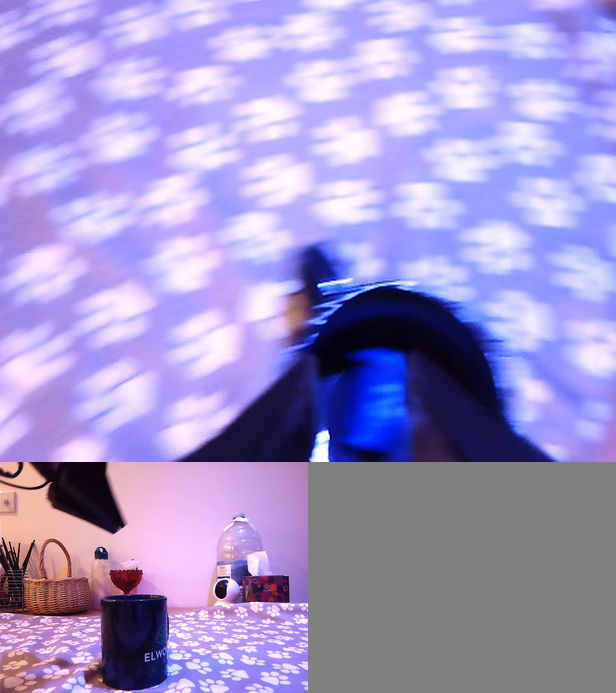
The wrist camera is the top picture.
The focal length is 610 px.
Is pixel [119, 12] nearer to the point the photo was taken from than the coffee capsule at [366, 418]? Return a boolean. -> False
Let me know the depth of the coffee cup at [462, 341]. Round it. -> 0.24 m
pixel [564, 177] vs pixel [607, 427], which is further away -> Pixel [564, 177]
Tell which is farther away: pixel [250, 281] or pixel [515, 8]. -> Pixel [515, 8]
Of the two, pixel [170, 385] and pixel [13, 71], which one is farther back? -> Pixel [13, 71]
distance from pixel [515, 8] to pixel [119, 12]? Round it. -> 0.26 m
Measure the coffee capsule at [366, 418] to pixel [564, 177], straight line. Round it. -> 0.19 m
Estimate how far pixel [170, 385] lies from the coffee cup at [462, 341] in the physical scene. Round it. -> 0.15 m
